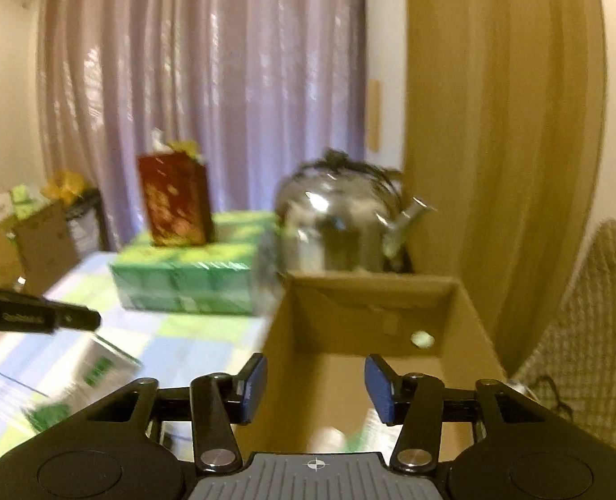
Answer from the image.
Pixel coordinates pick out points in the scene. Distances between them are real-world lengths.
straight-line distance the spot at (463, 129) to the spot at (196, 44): 125.8 cm.
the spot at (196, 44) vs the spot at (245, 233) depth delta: 64.3 cm.
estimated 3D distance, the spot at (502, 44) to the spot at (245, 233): 63.7 cm.
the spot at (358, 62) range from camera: 123.7 cm.
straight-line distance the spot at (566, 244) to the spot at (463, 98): 44.8 cm.
